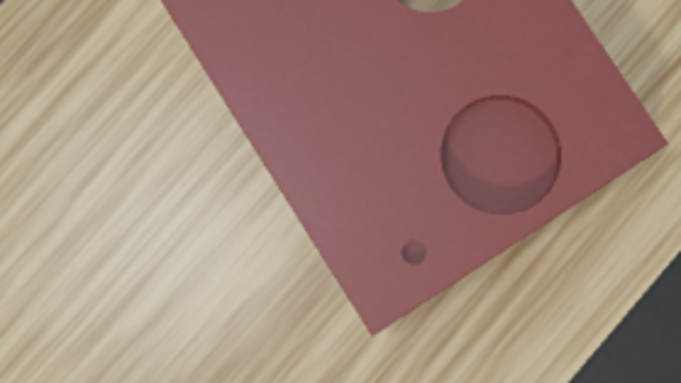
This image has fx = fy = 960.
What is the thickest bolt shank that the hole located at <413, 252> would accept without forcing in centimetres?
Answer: 0.9
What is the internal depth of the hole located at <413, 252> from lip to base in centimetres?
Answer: 0.4
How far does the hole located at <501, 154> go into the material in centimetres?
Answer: 1.1
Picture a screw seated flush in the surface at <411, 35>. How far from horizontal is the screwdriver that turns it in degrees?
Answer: 90
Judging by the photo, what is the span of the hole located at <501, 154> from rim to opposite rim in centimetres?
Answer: 4.6
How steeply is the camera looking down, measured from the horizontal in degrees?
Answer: 85
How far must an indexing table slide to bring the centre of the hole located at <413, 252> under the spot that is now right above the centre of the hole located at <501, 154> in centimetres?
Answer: 5.0
